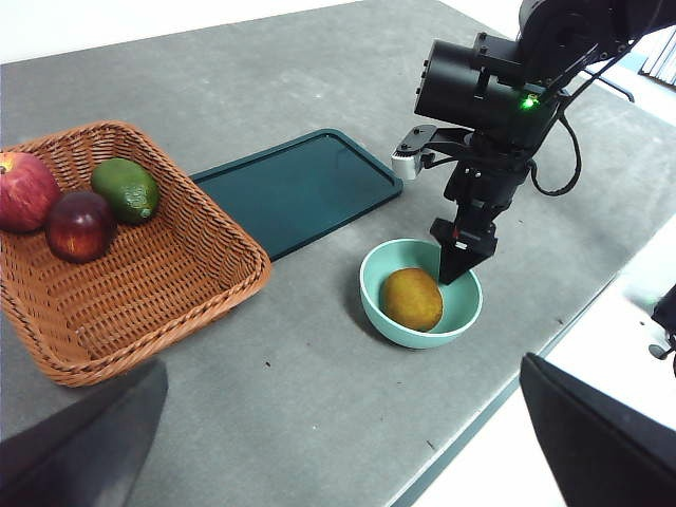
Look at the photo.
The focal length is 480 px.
- Identify whether the mint-teal bowl at pixel x=397, y=254 is left or right of the gripper in the image.
- Right
- How far to go forward till I'm level with the mint-teal bowl at pixel x=397, y=254?
- 36.6 cm
- side-to-side offset of the brown wicker basket at pixel x=90, y=319 from fingertips
- 22.7 cm to the left
- I'd like the distance from the camera to the brown wicker basket at pixel x=90, y=319.
- 42.7 cm
